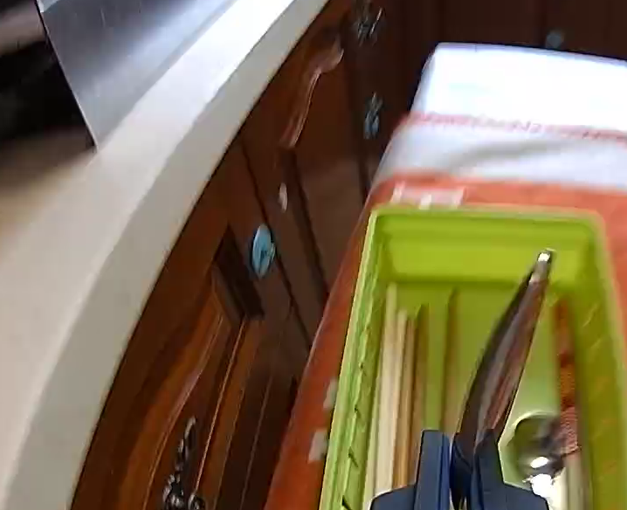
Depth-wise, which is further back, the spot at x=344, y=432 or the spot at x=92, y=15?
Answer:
the spot at x=92, y=15
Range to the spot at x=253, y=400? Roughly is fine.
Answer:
around 17 inches
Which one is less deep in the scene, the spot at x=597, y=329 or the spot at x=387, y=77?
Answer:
the spot at x=597, y=329
